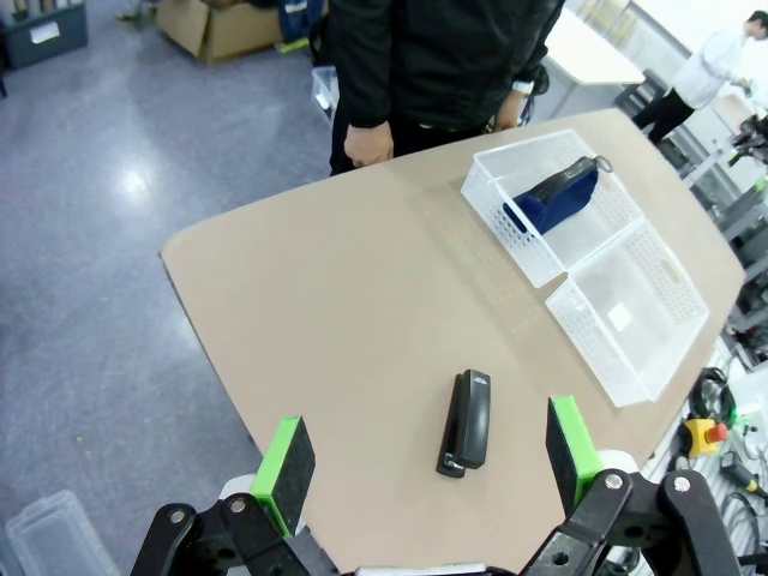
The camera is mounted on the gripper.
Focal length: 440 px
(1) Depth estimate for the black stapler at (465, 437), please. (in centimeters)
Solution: About 42.3 centimeters.
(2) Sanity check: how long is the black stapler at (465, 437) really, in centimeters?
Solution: Around 11.9 centimeters, longest side.
